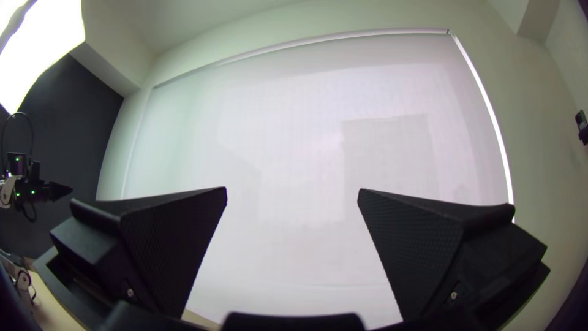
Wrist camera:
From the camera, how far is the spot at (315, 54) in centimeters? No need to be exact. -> 90 cm.
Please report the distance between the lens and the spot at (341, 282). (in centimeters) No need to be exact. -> 50 cm.
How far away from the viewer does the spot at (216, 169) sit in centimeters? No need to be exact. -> 80 cm.
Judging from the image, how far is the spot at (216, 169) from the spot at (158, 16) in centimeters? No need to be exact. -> 135 cm.
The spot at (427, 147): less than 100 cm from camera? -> Yes.
